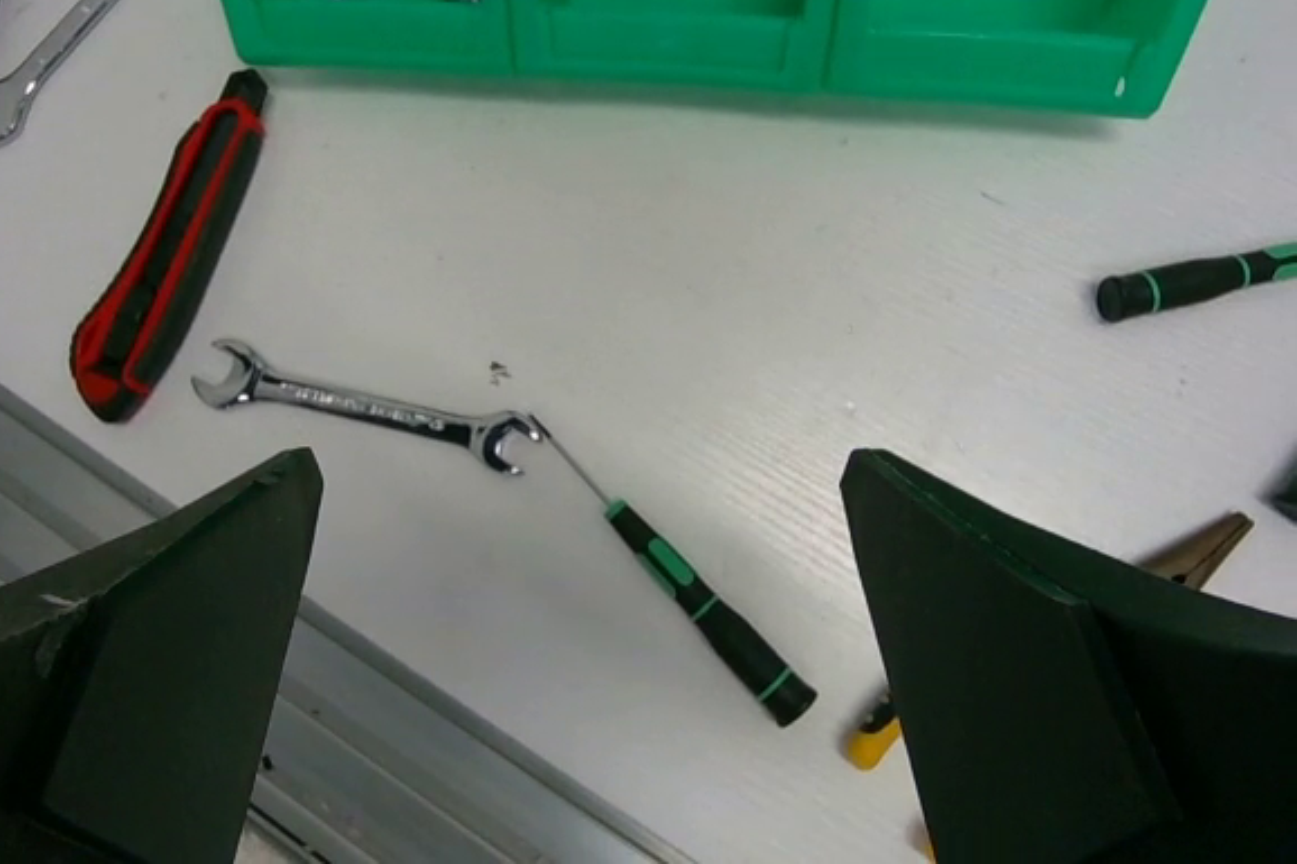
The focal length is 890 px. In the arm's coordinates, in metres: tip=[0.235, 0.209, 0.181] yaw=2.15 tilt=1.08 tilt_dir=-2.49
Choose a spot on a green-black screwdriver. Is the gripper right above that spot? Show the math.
Green-black screwdriver: at (746, 651)
Going straight down, the gripper lands at: (655, 512)
Error right in the image ≈ 0.031 m
Error up in the image ≈ -0.049 m
Image right, in the arm's axes = (cos(yaw), sin(yaw)) = (cos(2.15), sin(2.15)) = (-0.547, 0.837)
Image up, in the arm's axes = (-sin(yaw), cos(yaw)) = (-0.837, -0.547)
Move = error right × image right + error up × image up = 0.031 × (-0.547, 0.837) + (-0.049) × (-0.837, -0.547) = (0.024, 0.053) m
Target = tip + move = (0.235, 0.209) + (0.024, 0.053) = (0.259, 0.262) m
Length of the move = √(0.024² + 0.053²) = 0.058 m
Lined up (within 0.02 m)? 0.058 ≥ 0.02, so no
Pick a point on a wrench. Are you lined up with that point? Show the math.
Wrench: at (252, 382)
Going straight down, the gripper lands at: (655, 512)
Error right in the image ≈ -0.164 m
Error up in the image ≈ 0.054 m
Image right, in the arm's axes = (cos(yaw), sin(yaw)) = (cos(2.15), sin(2.15)) = (-0.547, 0.837)
Image up, in the arm's axes = (-sin(yaw), cos(yaw)) = (-0.837, -0.547)
Move = error right × image right + error up × image up = -0.164 × (-0.547, 0.837) + 0.054 × (-0.837, -0.547) = (0.045, -0.167) m
Target = tip + move = (0.235, 0.209) + (0.045, -0.167) = (0.280, 0.042) m
Length of the move = √(0.045² + (-0.167)²) = 0.173 m
Lined up (within 0.02 m)? 0.173 ≥ 0.02, so no
